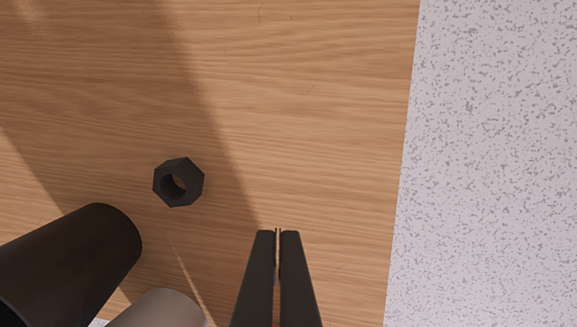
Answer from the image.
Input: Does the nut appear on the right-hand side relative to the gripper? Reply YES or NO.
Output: NO
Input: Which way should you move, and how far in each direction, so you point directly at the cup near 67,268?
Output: left: 11.4 centimetres and down: 5.3 centimetres
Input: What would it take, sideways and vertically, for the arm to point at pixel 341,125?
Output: right: 3.2 centimetres and up: 1.8 centimetres
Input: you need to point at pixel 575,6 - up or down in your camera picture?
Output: up
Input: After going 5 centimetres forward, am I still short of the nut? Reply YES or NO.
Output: YES
